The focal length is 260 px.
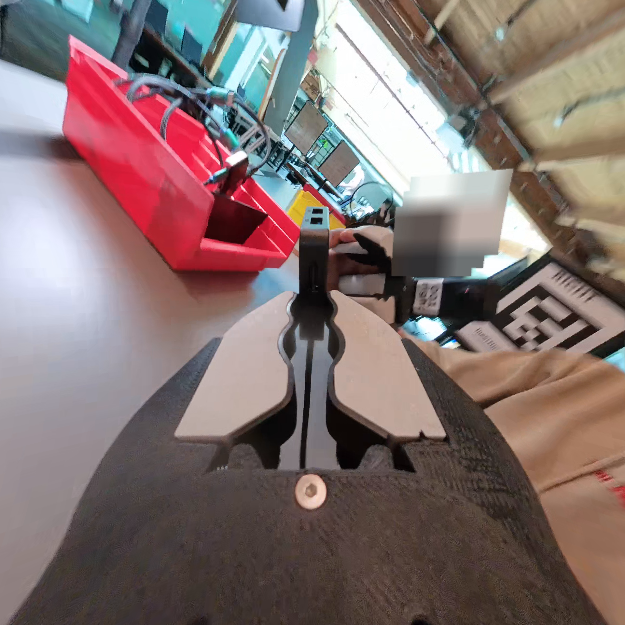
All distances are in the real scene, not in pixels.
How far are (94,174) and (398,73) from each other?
6067mm

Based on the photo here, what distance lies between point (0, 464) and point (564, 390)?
1.709 feet

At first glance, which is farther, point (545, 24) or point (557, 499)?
point (545, 24)

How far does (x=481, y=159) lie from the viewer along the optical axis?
4.508 metres

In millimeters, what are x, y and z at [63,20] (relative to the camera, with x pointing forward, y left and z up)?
(3448, 3268, 3841)

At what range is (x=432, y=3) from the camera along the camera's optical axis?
11.779ft

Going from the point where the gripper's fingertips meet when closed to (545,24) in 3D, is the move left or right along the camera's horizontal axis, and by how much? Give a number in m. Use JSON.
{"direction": "right", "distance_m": 2.423}

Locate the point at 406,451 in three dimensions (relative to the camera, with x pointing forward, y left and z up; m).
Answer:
(0.061, -0.022, -0.032)

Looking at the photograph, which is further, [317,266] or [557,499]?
[557,499]

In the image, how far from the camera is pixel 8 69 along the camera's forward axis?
0.368 m

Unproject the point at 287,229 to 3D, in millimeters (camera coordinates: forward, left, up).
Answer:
(454, 43, 144)

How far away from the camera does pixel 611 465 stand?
0.269 m

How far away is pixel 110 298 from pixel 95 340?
0.049m

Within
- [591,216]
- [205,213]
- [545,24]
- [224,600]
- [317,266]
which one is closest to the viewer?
[224,600]

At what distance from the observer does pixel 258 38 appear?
14.654 feet

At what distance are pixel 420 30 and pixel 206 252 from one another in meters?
5.670

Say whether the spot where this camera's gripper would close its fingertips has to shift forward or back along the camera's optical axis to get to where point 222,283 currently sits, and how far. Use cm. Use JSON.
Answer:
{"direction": "forward", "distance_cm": 21.9}

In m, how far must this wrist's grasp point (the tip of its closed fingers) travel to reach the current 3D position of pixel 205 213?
0.183

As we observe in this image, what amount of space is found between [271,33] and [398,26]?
2179mm

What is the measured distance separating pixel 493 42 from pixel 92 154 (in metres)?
5.106

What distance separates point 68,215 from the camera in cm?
25.7

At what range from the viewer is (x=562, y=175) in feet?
13.763

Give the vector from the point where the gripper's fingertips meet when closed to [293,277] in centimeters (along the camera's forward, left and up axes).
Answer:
(42.7, 4.2, 6.6)

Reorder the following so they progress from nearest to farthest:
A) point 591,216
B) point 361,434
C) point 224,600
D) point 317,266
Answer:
1. point 224,600
2. point 361,434
3. point 317,266
4. point 591,216

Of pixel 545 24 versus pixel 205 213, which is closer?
pixel 205 213

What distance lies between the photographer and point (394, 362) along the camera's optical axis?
8.4cm

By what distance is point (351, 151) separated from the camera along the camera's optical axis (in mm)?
2324
